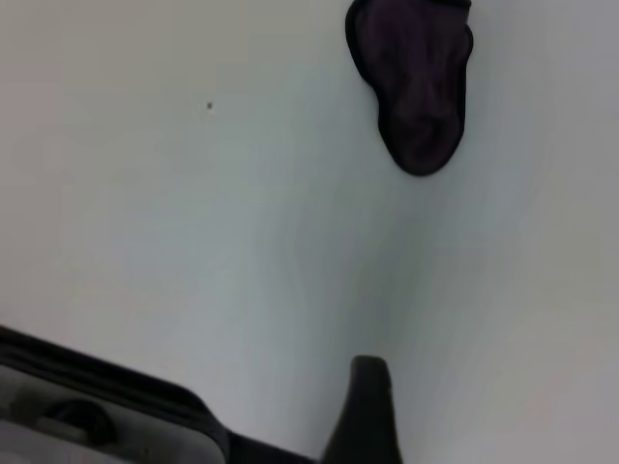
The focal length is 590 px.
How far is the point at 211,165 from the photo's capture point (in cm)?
50.2

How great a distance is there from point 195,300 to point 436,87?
0.271m

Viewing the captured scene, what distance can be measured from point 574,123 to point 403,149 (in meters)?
0.159

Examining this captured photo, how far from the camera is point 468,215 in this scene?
52.1 centimetres

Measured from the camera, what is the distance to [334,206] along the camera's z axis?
20.14 inches

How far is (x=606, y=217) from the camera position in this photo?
53.0cm

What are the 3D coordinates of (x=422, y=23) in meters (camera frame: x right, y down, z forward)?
(0.097, -0.175, 0.486)

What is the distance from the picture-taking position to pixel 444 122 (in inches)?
19.18

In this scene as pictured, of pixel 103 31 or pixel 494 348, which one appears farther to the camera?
pixel 494 348

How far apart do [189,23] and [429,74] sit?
0.671 ft

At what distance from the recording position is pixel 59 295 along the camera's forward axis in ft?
1.644

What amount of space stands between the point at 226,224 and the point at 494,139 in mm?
245

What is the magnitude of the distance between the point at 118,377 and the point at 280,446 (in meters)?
0.153

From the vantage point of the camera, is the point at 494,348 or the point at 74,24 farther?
the point at 494,348

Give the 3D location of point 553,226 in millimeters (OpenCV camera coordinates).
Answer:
(222, -9, 527)

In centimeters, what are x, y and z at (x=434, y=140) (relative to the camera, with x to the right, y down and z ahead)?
(10.8, -8.0, 48.8)

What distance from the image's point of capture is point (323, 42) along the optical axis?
0.502 m

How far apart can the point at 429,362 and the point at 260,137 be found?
9.80 inches

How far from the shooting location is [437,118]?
1.596 ft

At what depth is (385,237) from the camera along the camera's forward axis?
1.695 feet
